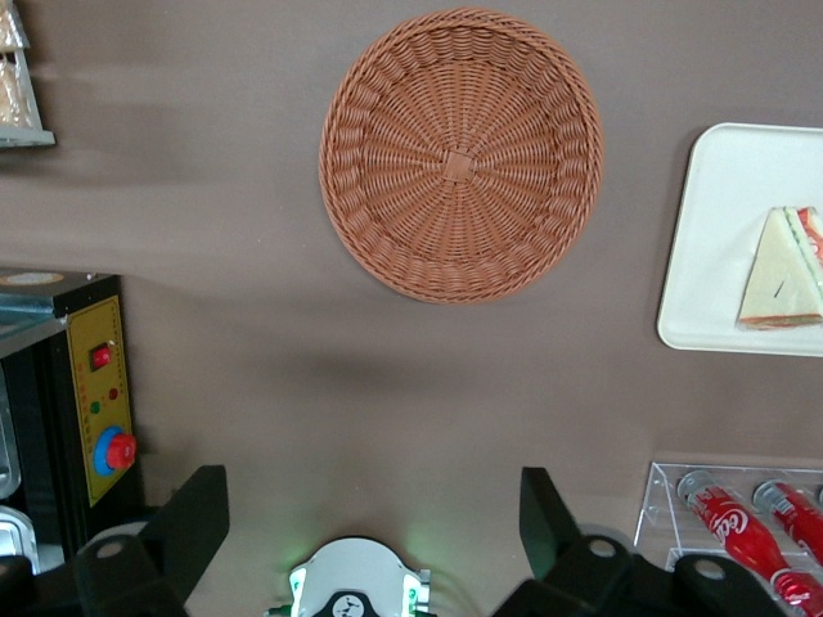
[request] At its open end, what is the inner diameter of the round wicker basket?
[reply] 27.6 centimetres
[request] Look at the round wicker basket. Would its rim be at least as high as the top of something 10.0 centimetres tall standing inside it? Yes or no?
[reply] no
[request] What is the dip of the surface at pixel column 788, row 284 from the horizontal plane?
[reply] 81°
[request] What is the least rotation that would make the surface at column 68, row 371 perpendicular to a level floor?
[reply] 11°
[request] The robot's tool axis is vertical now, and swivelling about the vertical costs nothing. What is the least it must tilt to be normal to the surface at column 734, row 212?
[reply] 1°
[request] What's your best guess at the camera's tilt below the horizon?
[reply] 75°
